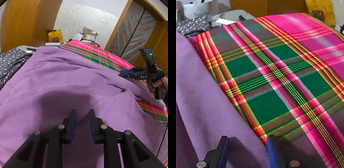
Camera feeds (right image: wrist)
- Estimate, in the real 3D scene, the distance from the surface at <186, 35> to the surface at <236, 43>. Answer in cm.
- 25.9 cm
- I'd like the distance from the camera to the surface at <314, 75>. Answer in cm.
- 17.1 cm
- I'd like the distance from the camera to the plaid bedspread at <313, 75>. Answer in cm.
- 17.0 cm
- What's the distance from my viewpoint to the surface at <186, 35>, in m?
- 0.369 m
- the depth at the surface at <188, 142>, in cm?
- 11.2 cm
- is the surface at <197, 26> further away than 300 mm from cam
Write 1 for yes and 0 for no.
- 1
